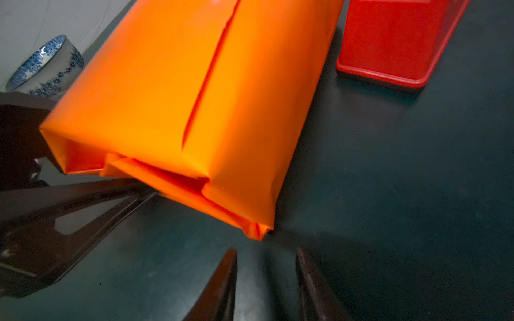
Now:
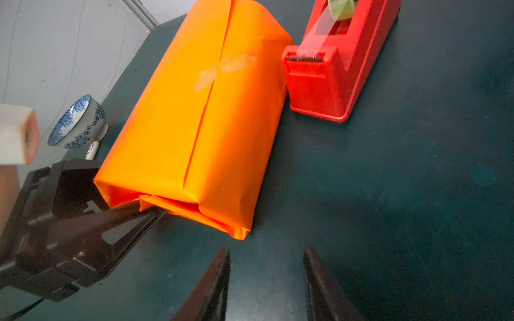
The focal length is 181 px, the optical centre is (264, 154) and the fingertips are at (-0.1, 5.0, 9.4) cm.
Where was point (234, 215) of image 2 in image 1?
[255, 203]
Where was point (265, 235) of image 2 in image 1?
[295, 236]
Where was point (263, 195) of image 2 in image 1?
[291, 182]
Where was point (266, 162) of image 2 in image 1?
[298, 137]
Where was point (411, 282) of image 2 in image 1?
out of view
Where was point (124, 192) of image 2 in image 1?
[88, 152]
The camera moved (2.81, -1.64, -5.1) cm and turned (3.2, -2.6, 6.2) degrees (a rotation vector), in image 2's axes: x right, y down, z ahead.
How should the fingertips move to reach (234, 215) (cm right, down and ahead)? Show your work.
Same point in image 1: (255, 203)
Lens distortion: small
Corrected for the turn = (255, 203) rotated by (-3.2, 2.6, -6.2) degrees = (269, 214)
Disparity in x = 269 − 234 = 35 px
Pixels from centre = 269 − 264 = 5 px
Depth = (focal length × move right − pixels from centre × move ahead) / disparity = (181 × 2.81 − 5 × (-5.1)) / 35 = (508.61 − (-25.5)) / 35 = 534.11 / 35 = 15.3 cm
Right of the camera ≈ -2.6 cm
Down from the camera ≈ 4.8 cm
Offset = (right, down, depth) − fingertips = (-2.6, 4.8, 15.3) − (-0.1, 5.0, 9.4) = (-2.5, -0.2, 5.9) cm
Between the fingers? no
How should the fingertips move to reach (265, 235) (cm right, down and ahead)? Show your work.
Same point in image 1: (295, 236)
Lens distortion: small
Corrected for the turn = (295, 236) rotated by (-3.2, 2.6, -6.2) degrees = (314, 245)
Disparity in x = 314 − 265 = 49 px
Pixels from centre = 314 − 264 = 50 px
Depth = (focal length × move right − pixels from centre × move ahead) / disparity = (181 × 2.81 − 50 × (-5.1)) / 49 = (508.61 − (-255)) / 49 = 763.61 / 49 = 15.6 cm
Right of the camera ≈ 0.1 cm
Down from the camera ≈ 6.5 cm
Offset = (right, down, depth) − fingertips = (0.1, 6.5, 15.6) − (-0.1, 5.0, 9.4) = (0.2, 1.5, 6.2) cm
Between the fingers? no
